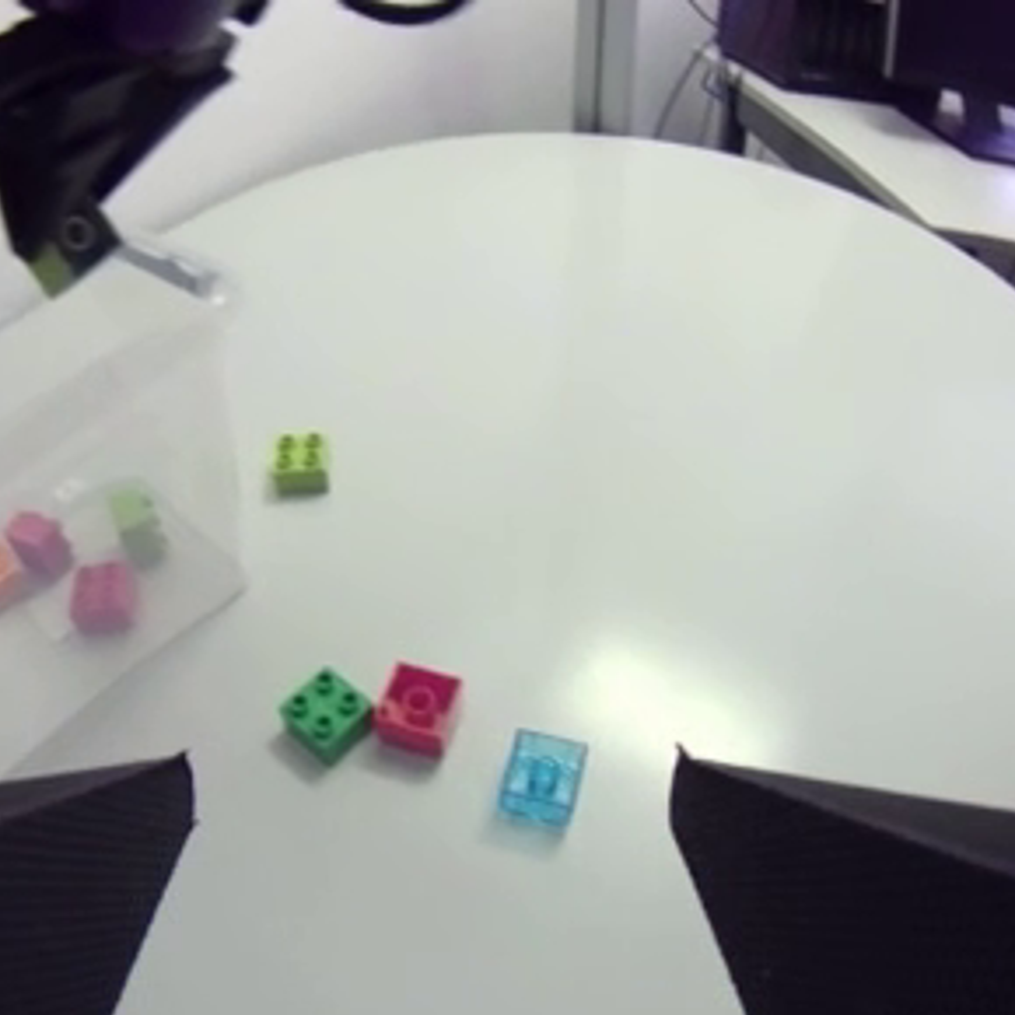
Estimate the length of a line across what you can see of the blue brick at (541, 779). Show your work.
Actual size ≈ 3.8 cm
Edges: (532, 823), (551, 738)
Size in pixels = √((551 - 532)² + (823 - 738)²) = 87 px
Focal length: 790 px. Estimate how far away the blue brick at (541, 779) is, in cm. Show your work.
Distance = focal length · actual size / size in pixels = 790 · 3.8 / 87 = 34.5 cm
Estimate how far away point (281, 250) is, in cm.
67.2
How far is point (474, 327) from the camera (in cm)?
57.1
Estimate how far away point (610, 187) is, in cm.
74.4
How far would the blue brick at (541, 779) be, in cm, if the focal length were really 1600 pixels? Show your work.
Distance = focal length · actual size / size in pixels = 1600 · 3.8 / 87 = 69.9 cm
